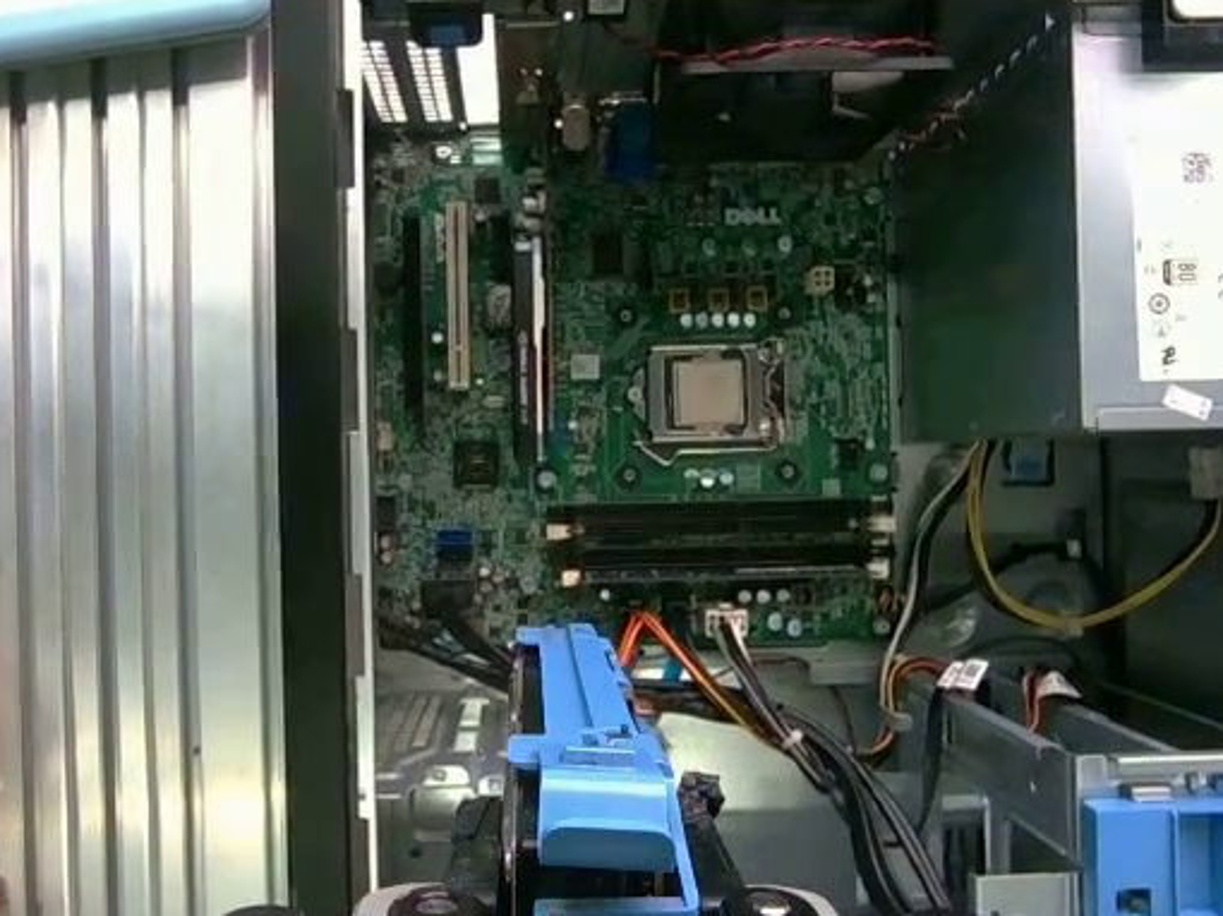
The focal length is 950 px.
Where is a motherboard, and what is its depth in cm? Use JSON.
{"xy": [631, 372], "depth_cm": 44.7}
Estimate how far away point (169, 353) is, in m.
0.463
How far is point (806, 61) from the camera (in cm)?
30.6
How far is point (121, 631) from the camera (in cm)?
46.3
